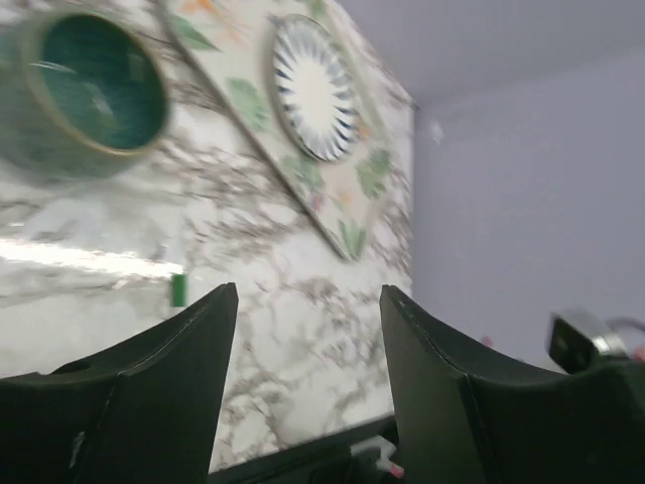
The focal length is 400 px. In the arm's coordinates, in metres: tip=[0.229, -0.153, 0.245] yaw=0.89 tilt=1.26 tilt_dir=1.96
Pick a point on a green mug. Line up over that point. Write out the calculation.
Green mug: at (86, 100)
Where the gripper would land: (39, 294)
Error right in the picture ~ 0.016 m
Error up in the picture ~ 0.149 m
Picture right, in the arm's axes = (cos(yaw), sin(yaw)) = (cos(0.89), sin(0.89)) = (0.629, 0.777)
Picture up, in the arm's axes = (-sin(yaw), cos(yaw)) = (-0.777, 0.629)
Move = error right * picture right + error up * picture up = 0.016 * (0.629, 0.777) + 0.149 * (-0.777, 0.629) = (-0.106, 0.106) m
New position = tip + move = (0.229, -0.153) + (-0.106, 0.106) = (0.123, -0.047) m
Length of the move = sqrt((-0.106)**2 + 0.106**2) = 0.150 m
Lined up before moving (within 0.02 m)? 0.150 >= 0.02, so no
